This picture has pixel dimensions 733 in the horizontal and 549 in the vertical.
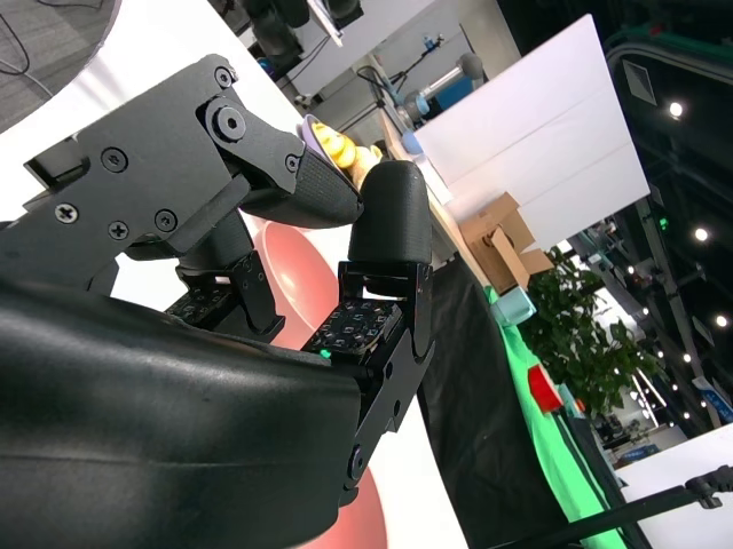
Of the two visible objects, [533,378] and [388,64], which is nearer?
[533,378]

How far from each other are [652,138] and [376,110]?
3.377 meters

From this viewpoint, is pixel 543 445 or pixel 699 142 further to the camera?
pixel 699 142

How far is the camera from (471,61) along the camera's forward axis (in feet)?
8.032

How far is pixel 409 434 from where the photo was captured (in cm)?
55.5

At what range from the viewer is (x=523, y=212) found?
2440mm

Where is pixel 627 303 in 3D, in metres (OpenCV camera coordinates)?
(2.839, 0.291, 4.949)

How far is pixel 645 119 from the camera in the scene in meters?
4.092

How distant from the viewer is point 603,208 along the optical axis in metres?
2.511

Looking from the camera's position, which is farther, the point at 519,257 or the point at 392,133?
the point at 519,257

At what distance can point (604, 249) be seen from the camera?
4774mm

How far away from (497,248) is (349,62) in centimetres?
191.1

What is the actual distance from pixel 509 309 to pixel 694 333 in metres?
5.211

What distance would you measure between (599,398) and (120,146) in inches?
167.02

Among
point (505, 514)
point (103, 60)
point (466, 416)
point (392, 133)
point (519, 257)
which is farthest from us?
point (519, 257)

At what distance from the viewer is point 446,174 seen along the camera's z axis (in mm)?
2251

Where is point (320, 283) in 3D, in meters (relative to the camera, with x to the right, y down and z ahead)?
(-0.046, 0.005, 0.426)

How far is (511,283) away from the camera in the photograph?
2243mm

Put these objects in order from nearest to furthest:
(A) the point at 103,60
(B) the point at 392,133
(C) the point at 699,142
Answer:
1. (A) the point at 103,60
2. (B) the point at 392,133
3. (C) the point at 699,142

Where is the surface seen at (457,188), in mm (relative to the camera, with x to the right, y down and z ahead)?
(447, -454, 2301)

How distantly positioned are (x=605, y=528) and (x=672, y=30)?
3.923 m

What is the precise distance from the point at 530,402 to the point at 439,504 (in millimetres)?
456

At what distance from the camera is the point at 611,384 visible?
366.0 centimetres
